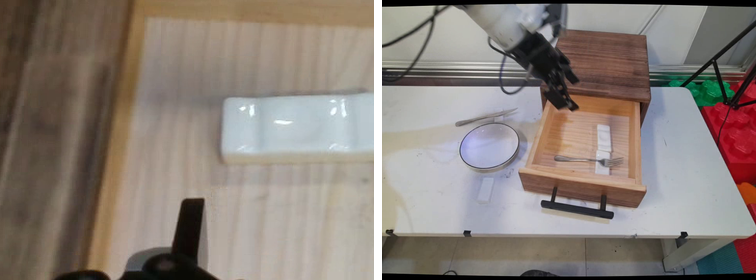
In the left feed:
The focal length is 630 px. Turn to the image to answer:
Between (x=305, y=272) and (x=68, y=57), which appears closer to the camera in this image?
(x=68, y=57)

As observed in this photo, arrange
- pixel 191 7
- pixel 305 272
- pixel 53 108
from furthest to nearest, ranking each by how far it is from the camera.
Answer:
pixel 191 7 > pixel 305 272 > pixel 53 108

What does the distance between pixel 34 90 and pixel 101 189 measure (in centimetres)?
6.7

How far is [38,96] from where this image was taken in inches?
13.81

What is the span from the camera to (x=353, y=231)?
407mm

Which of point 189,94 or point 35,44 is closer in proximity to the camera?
point 35,44

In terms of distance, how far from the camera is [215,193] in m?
0.43

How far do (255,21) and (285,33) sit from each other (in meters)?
0.02

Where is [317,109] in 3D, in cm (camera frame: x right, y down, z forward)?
(8.7, -2.0, 41.3)

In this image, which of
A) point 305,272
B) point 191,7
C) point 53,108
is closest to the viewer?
point 53,108

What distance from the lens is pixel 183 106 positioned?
1.493ft

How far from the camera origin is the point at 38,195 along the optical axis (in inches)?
13.24

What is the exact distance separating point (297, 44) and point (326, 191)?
109mm

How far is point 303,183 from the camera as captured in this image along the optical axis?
0.42 m

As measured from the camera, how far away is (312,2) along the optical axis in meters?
0.42

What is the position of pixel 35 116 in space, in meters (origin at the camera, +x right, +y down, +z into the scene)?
(-0.082, -0.013, 0.348)

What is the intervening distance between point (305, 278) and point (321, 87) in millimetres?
131

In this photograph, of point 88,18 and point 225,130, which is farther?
point 225,130

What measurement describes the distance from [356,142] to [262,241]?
0.09 meters

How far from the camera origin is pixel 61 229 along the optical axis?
12.96 inches

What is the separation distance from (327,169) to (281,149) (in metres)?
0.04

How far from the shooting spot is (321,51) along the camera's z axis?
0.44m

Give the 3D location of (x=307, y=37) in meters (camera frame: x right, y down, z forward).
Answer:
(0.088, -0.074, 0.448)
